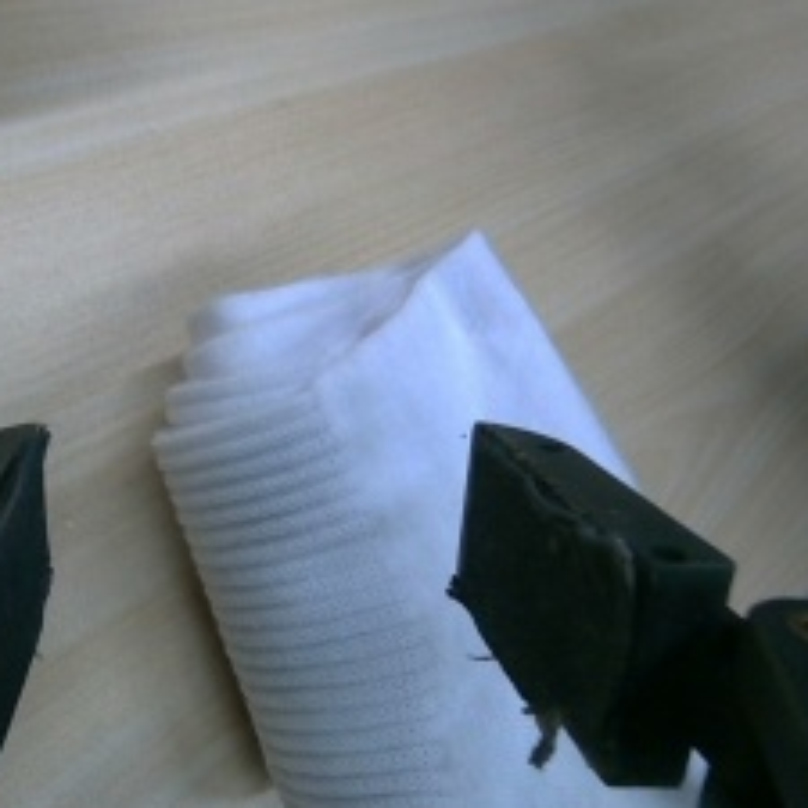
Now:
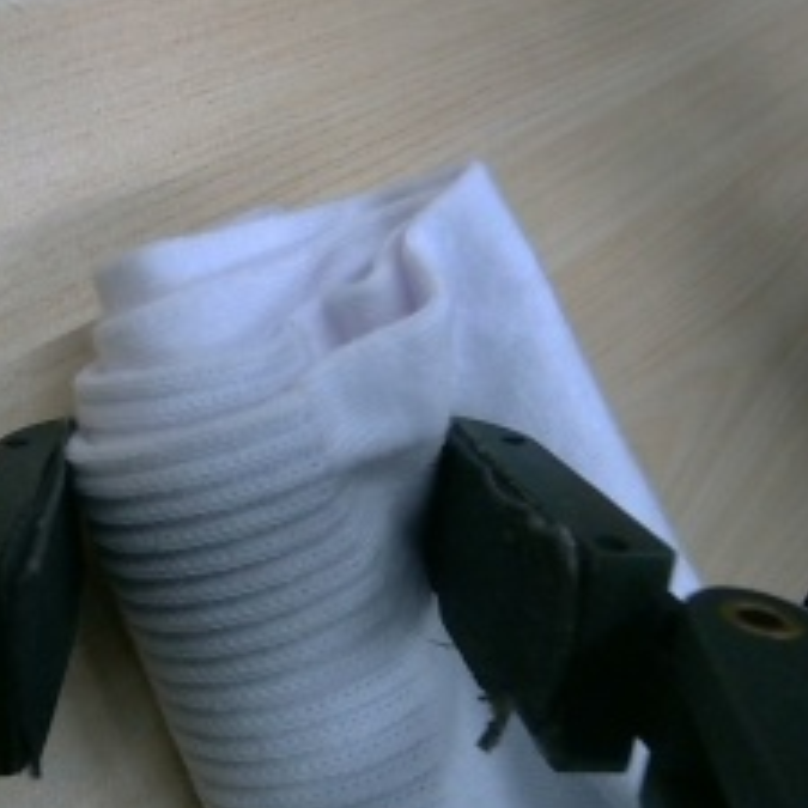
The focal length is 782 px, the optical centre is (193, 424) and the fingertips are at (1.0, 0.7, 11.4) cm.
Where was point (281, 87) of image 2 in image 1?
[340, 185]
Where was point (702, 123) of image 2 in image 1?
[686, 209]
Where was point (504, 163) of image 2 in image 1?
[514, 241]
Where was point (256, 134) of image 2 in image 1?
[323, 220]
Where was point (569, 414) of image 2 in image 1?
[576, 438]
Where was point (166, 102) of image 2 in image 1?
[257, 197]
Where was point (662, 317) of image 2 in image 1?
[655, 367]
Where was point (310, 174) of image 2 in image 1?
[363, 250]
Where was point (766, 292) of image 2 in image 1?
[749, 348]
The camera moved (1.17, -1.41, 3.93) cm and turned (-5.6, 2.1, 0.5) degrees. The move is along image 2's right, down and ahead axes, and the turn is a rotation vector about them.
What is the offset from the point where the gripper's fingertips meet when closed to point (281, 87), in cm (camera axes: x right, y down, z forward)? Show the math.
Same point in image 1: (340, 185)
Lens distortion: small
Without the rotation = (340, 185) rotated by (5.6, -2.1, -0.5) degrees = (313, 99)
Parallax in x = 313 - 281 = 32 px
Pixels from centre = 313 - 193 = 120 px
Depth = (focal length × move right - pixels from centre × move ahead) / parallax = (782 × 1.17 - 120 × 3.93) / 32 = (914.94 - 471.6) / 32 = 443.34 / 32 = 13.9 cm
Right of the camera = (x - centre x) × depth / focal length = (281 - 193) × 13.9 / 782 = 1.6 cm
Down from the camera = (y - centre y) × depth / focal length = (87 - 424) × 13.9 / 782 = -6.0 cm
Offset = (right, down, depth) - fingertips = (1.6, -6.0, 13.9) - (1.0, 0.7, 11.4) = (0.6, -6.7, 2.5) cm
If I closed now, would that point be between the fingertips? no
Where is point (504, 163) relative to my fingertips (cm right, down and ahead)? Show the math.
Same point in image 1: (514, 241)
Lens distortion: small, but the point shifts too little to triangulate reliably
Estimated depth ≈ 16.7 cm
Right of the camera = (x - centre x) × depth / focal length = (504 - 193) × 16.7 / 782 = 6.6 cm
Down from the camera = (y - centre y) × depth / focal length = (163 - 424) × 16.7 / 782 = -5.6 cm
Offset = (right, down, depth) - fingertips = (6.6, -5.6, 16.7) - (1.0, 0.7, 11.4) = (5.6, -6.3, 5.3) cm
If I closed now, would that point be between the fingertips? no
